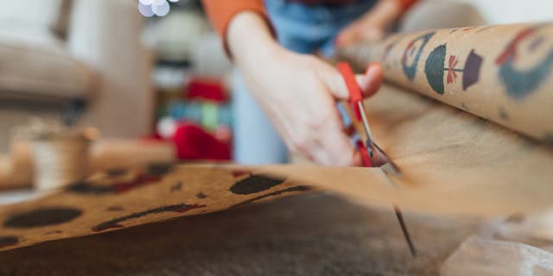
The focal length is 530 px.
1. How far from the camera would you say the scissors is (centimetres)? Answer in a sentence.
From the lens, the scissors is about 45.1 cm away.
